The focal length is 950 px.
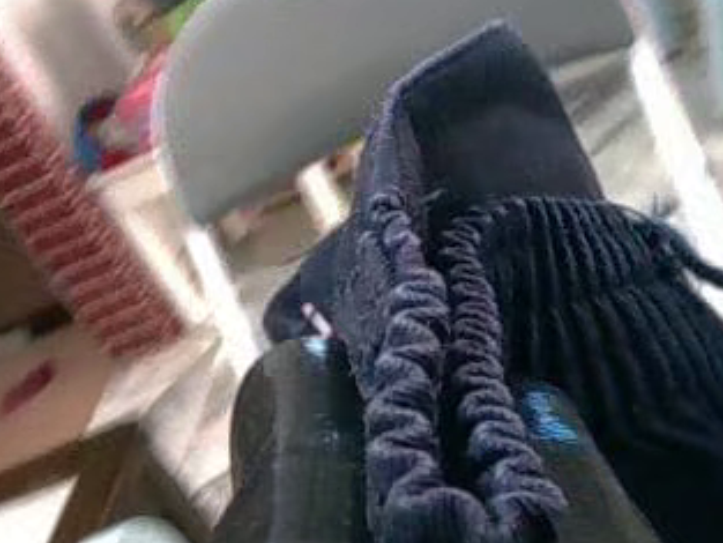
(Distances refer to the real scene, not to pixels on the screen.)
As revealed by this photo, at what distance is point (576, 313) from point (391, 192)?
3.0 cm

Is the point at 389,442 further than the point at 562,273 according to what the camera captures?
No

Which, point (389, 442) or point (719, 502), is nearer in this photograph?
point (389, 442)

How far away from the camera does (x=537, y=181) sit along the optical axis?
0.122 metres

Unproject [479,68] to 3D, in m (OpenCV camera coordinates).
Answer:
(0.015, -0.025, 0.120)

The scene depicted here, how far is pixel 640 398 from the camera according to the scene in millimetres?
108

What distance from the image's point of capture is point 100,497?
877 millimetres

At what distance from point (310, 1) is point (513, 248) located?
2.600 feet

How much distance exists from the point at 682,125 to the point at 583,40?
111 mm

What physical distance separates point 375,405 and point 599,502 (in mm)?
17

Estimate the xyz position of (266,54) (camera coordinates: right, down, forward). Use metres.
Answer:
(-0.086, -0.195, 0.863)

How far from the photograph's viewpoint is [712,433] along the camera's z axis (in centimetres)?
10.9

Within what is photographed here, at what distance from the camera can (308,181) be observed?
87.8 cm

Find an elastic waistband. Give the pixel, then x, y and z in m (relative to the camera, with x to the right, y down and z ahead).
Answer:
[442, 366], at (0.006, 0.007, 0.072)

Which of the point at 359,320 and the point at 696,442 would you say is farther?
the point at 696,442

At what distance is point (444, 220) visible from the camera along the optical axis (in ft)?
0.357

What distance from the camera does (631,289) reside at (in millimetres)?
113

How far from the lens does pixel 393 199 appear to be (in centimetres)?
9.2
